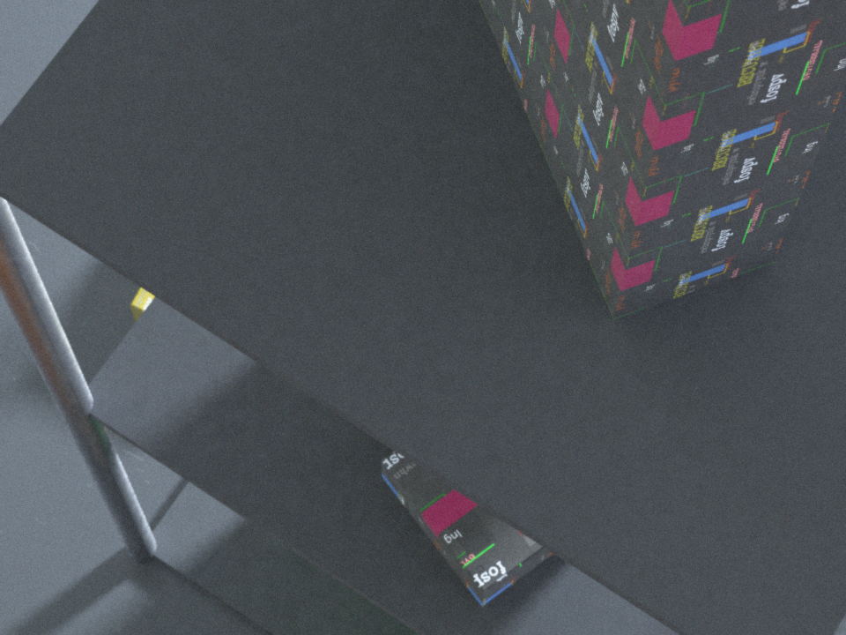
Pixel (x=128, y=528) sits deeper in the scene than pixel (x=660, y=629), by two hundred eleven millimetres.
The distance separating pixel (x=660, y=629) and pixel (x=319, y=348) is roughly two hundred ninety-six millimetres.
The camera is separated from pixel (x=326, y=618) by one thousand two hundred sixty-eight millimetres.
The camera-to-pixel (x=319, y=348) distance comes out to seven hundred sixty-three millimetres.
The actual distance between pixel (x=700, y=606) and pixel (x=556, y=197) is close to one hundred forty-one millimetres.
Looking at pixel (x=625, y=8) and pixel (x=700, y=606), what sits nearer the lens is pixel (x=625, y=8).
